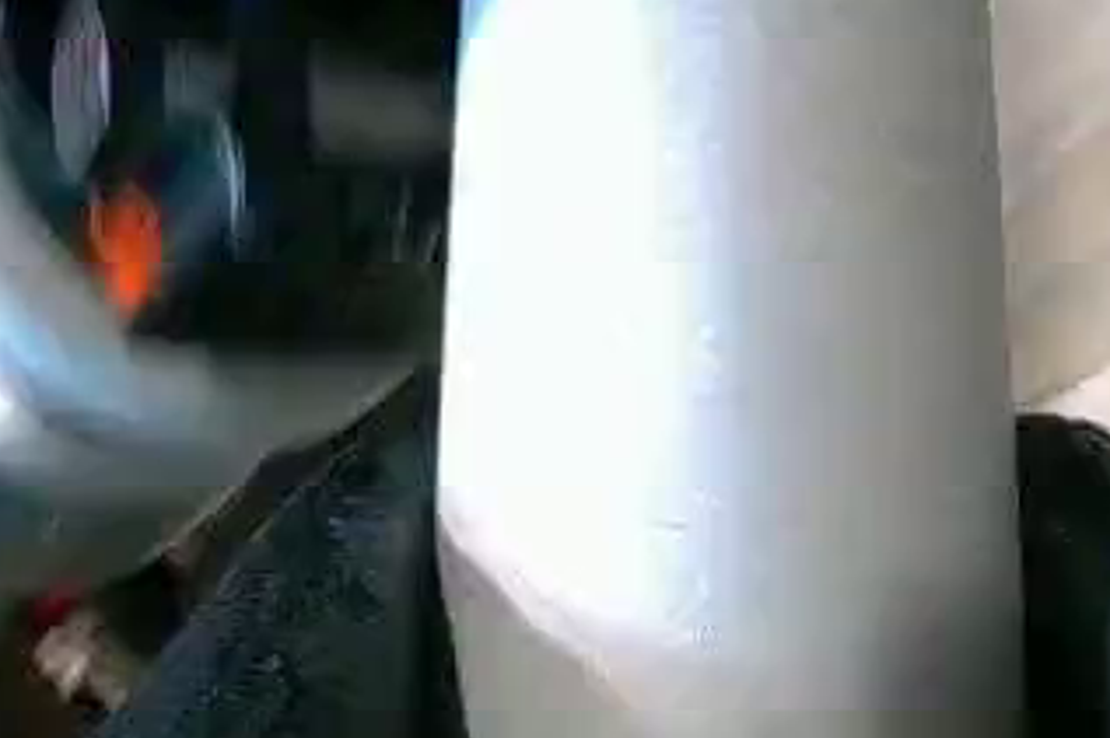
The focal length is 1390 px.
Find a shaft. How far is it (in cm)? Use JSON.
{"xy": [730, 341], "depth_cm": 8.1}
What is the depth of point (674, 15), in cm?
8.7
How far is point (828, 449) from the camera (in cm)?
8.0
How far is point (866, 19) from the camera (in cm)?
8.8
